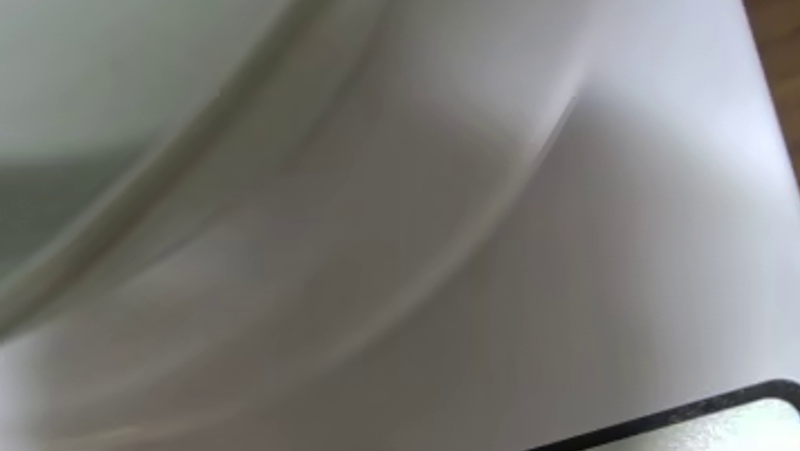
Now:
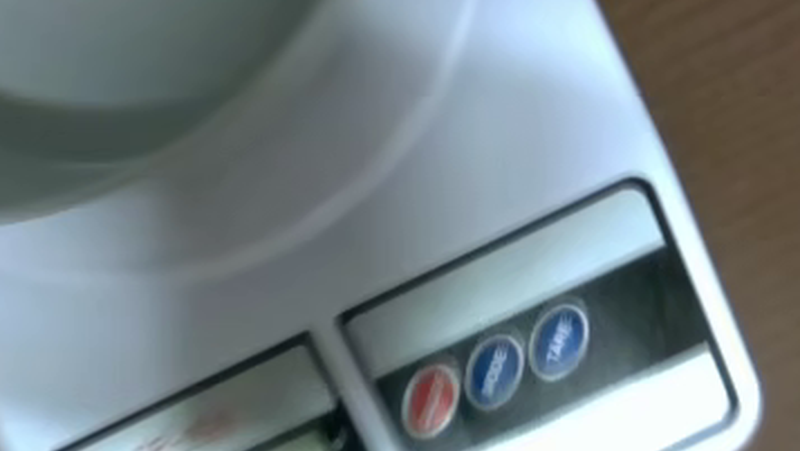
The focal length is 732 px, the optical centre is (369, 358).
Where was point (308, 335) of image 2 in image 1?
out of view
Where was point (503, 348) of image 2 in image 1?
out of view
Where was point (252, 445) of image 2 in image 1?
out of view
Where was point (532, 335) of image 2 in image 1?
out of view
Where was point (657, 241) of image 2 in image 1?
out of view
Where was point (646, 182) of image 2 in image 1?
out of view
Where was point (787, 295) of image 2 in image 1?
out of view
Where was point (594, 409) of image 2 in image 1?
out of view
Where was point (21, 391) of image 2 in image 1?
out of view
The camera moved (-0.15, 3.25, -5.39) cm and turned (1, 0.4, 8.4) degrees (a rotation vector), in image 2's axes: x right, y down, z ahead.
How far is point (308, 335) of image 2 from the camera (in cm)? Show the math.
Match in image 1: out of view, so can't triangulate
Depth ≈ 14.9 cm
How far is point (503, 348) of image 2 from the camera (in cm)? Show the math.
Match in image 1: out of view, so can't triangulate
Depth ≈ 14.9 cm
